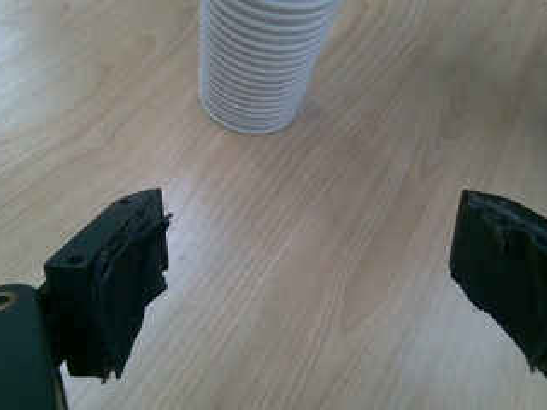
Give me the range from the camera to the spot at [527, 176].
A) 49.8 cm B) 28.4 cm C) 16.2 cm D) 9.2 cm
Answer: B
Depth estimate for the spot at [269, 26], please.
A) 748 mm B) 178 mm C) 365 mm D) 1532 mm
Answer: B
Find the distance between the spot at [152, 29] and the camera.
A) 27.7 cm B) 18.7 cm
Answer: A
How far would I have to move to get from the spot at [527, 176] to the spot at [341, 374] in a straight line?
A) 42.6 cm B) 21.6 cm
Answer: B
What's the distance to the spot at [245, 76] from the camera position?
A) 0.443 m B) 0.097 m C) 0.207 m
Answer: C
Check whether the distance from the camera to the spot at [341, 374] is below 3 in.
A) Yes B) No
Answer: B
